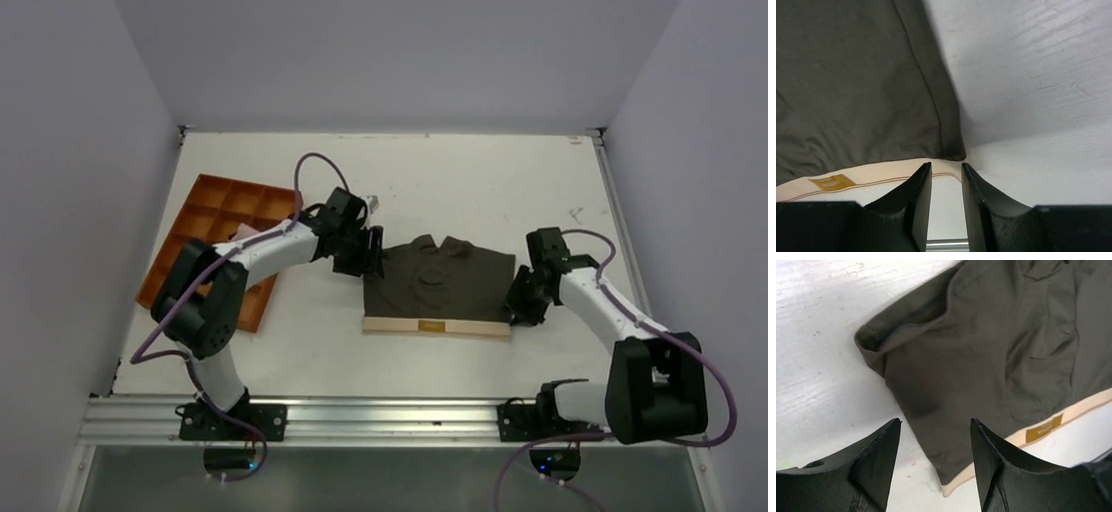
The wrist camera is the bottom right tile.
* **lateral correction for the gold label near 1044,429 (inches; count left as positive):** -5.2
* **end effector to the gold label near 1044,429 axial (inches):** 2.1
